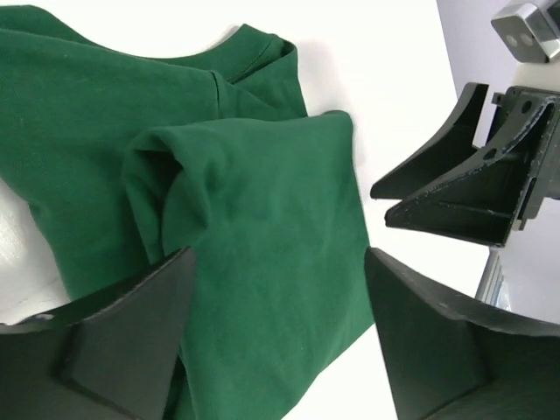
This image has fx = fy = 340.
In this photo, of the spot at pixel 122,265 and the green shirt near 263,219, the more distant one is the green shirt near 263,219.
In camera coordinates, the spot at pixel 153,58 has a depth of 196 millimeters.
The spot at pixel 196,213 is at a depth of 153 millimeters.
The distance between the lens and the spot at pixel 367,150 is 376 millimeters.
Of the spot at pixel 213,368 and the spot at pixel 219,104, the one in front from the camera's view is the spot at pixel 213,368.
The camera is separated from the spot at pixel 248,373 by 177 millimeters.
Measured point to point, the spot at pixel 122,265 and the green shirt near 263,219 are 75 millimeters apart.
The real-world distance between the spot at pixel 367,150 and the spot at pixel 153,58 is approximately 249 millimeters.
